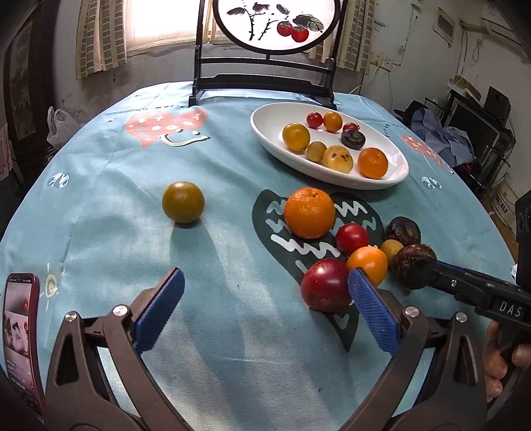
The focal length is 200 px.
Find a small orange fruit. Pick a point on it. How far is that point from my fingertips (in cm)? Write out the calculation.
Where the fingertips would meet: at (265, 263), depth ≈ 13.1 cm
Small orange fruit: at (308, 210), depth ≈ 16.4 cm
Forward = object depth - fingertip depth = 16.4 - 13.1 = 3.3 cm
Right of the fingertips ≈ 3.5 cm
Down from the fingertips ≈ -3.5 cm
Total distance = √(forward² + right² + down²) = √(3.3² + 3.5² + (-3.5)²) = 5.9 cm
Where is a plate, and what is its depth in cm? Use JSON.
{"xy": [269, 118], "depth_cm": 31.9}
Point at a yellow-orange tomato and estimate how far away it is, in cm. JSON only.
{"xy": [371, 259], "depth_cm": 13.4}
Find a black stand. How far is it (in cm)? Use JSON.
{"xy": [321, 92], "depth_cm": 47.7}
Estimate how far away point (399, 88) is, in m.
0.987
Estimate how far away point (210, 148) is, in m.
0.265
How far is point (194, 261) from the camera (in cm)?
15.2
